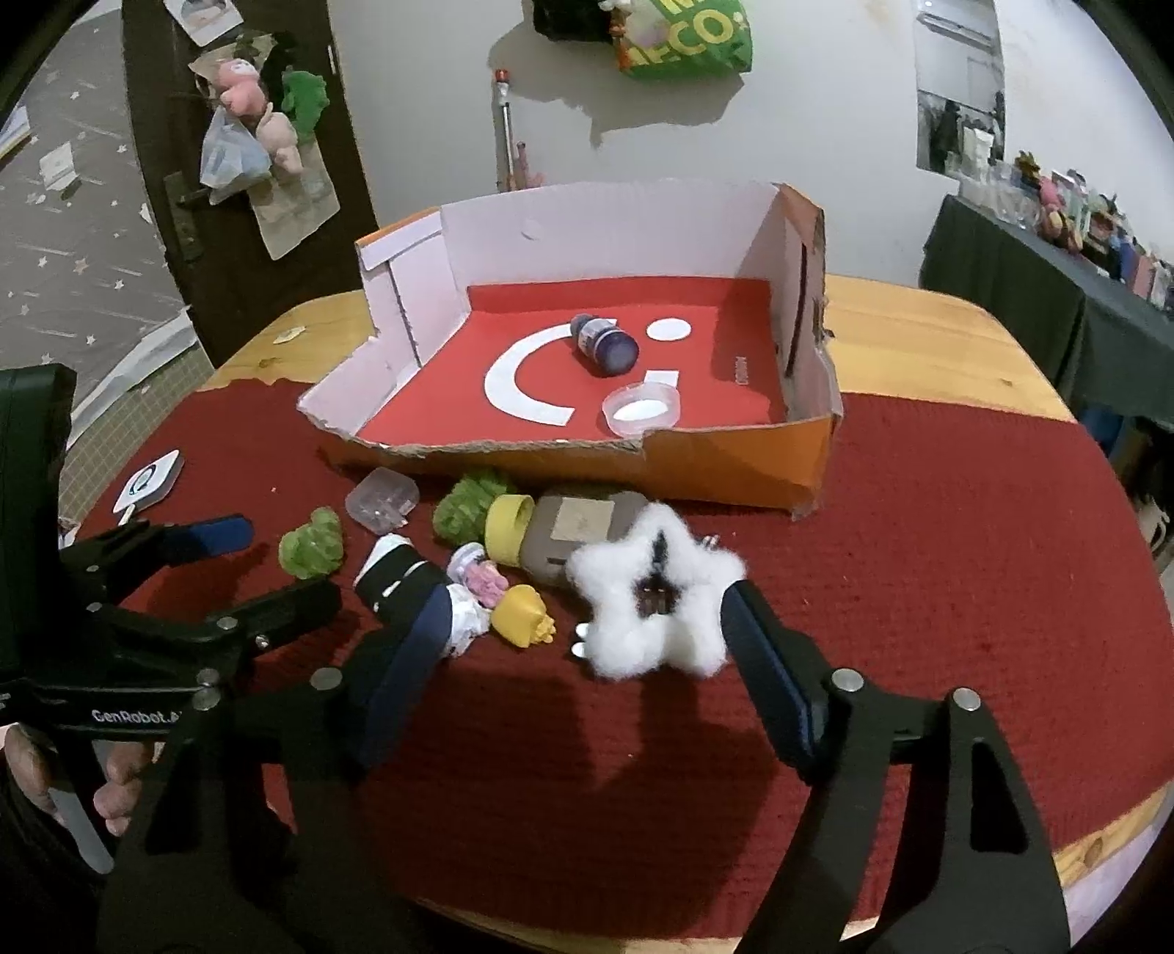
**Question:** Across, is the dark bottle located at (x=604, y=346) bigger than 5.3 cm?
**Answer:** no

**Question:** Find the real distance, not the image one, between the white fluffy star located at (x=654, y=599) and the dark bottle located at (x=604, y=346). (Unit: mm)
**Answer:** approx. 169 mm

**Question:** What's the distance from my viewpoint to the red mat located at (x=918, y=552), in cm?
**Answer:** approx. 16.1 cm

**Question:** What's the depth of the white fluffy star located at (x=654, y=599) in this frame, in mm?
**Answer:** approx. 158 mm

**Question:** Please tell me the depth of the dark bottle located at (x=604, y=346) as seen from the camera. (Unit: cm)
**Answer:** approx. 27.3 cm

